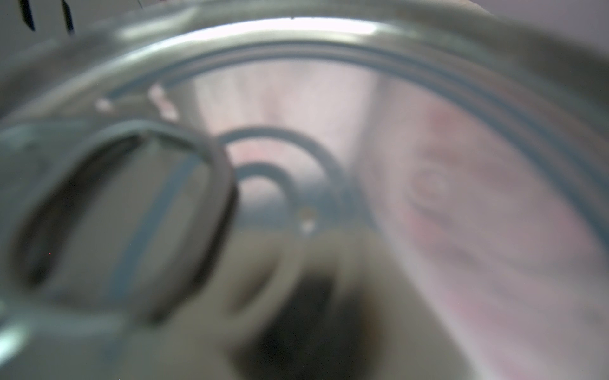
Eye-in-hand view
Prompt: which is deeper the surface at (356, 367) or the surface at (227, 345)
Format: JSON
Response: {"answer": "surface at (356, 367)"}

Prompt: which is deeper the surface at (233, 357) or the surface at (175, 364)
Format: JSON
Response: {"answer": "surface at (175, 364)"}

Prompt: How far off is the surface at (227, 345) from the surface at (356, 367), in mm? Format: JSON
Response: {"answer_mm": 108}

Prompt: Could you work out the distance between the surface at (175, 364) and the surface at (206, 348), in mm? Format: JSON
Response: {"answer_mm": 120}

